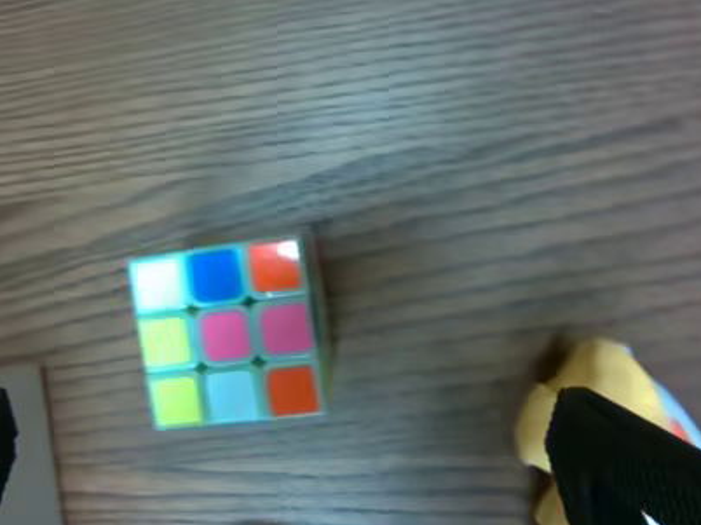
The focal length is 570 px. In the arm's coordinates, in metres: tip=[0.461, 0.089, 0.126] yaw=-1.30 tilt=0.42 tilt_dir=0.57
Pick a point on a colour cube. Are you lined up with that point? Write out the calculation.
Colour cube: pixel (229, 299)
Where the gripper would land: (306, 319)
Gap right in the picture ≈ -0.024 m
Gap up in the picture ≈ 0.004 m
Picture right, in the arm's axes = (cos(yaw), sin(yaw)) = (cos(-1.30), sin(-1.30)) = (0.267, -0.964)
Picture up, in the arm's axes = (-sin(yaw), cos(yaw)) = (0.964, 0.267)
Move = gap right × picture right + gap up × picture up = -0.024 × (0.267, -0.964) + 0.004 × (0.964, 0.267) = (-0.003, 0.024) m
Goal = tip + move = (0.461, 0.089) + (-0.003, 0.024) = (0.458, 0.113) m
Distance to move = √((-0.003)² + 0.024²) = 0.024 m
Lined up (within 0.02 m)? 0.024 ≥ 0.02, so no
